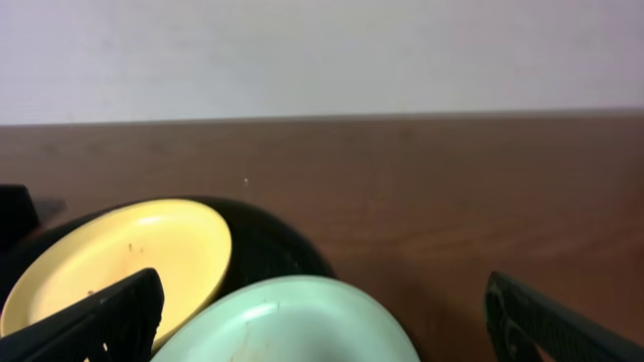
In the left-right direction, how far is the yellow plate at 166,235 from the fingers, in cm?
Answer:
Just about 16.2cm left.
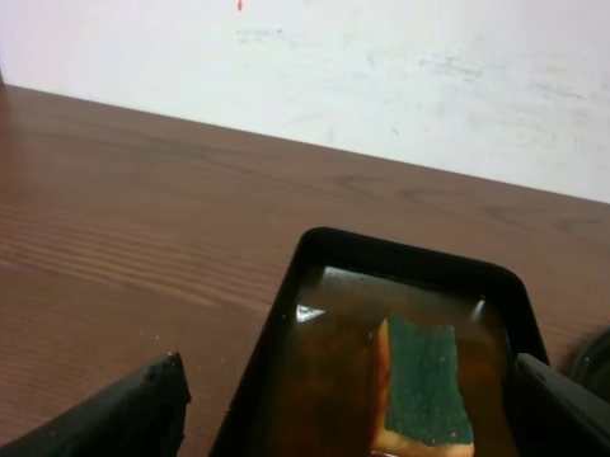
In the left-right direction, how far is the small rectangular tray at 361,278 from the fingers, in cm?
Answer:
Just about 1.3cm right.
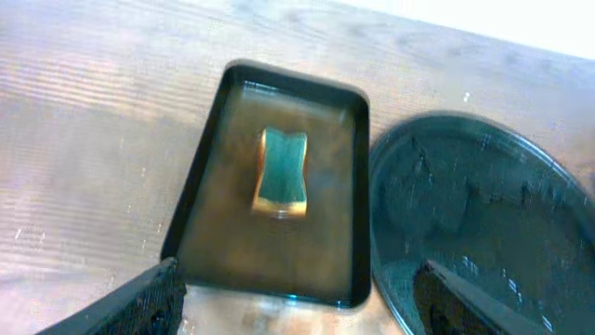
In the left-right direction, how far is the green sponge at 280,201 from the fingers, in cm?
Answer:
Just about 2.0cm left.
